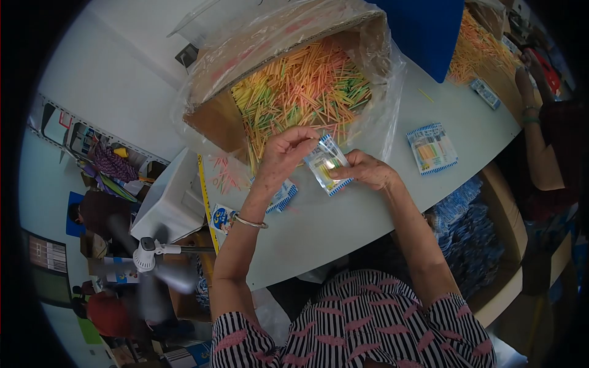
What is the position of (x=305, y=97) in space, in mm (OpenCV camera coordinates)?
(-5, -245, 444)

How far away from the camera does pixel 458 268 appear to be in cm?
44.1

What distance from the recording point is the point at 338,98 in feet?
1.408

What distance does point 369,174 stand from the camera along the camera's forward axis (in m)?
0.306

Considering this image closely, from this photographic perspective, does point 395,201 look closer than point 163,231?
Yes

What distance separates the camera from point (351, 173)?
0.315 metres

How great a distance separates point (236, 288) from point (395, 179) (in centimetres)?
34.0

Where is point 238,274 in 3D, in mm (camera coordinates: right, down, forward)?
(-128, 152, 308)

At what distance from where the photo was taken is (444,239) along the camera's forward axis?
47.7 cm

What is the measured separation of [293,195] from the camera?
16.55 inches

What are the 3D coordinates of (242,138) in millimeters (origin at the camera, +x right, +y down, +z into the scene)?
(-166, -138, 449)

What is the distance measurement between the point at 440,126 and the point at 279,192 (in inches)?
16.67

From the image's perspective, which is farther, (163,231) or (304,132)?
(163,231)

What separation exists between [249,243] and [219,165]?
0.330 meters

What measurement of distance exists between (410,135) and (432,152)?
2.43 inches

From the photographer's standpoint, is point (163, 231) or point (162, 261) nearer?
point (163, 231)

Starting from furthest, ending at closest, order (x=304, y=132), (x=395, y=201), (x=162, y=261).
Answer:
(x=162, y=261), (x=395, y=201), (x=304, y=132)

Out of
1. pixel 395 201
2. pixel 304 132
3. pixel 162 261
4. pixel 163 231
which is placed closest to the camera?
pixel 304 132

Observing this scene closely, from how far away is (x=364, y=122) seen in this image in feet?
1.262

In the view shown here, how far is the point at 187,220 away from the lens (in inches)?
26.36

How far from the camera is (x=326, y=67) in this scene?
16.70 inches

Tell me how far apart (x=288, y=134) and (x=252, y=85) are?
13.31 inches

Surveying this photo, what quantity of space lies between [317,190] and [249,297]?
262 millimetres
